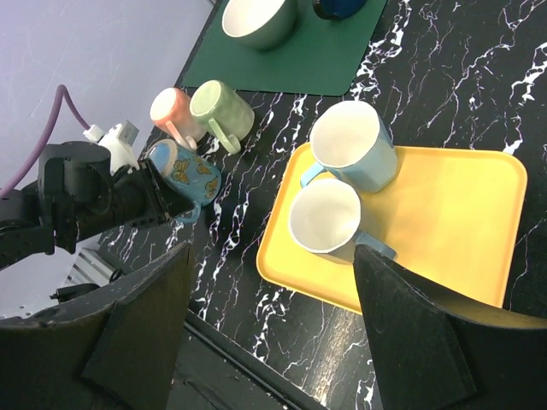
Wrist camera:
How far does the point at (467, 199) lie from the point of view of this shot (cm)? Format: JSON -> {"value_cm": 38.1}
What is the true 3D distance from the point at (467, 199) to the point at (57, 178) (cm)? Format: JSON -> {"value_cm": 45.5}
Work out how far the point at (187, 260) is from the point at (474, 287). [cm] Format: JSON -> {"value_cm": 33.0}
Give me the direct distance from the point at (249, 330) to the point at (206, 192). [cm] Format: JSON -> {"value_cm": 24.5}
